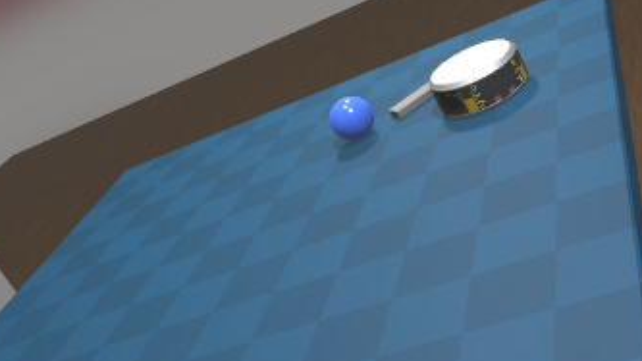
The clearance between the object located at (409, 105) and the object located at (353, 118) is 17 millimetres.
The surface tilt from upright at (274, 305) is 90 deg.
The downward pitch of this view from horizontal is 20 deg.
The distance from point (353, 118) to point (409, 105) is 60 millimetres.
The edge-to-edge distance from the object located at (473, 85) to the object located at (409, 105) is 32 millimetres.
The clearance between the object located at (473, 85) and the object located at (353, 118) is 68 millimetres.
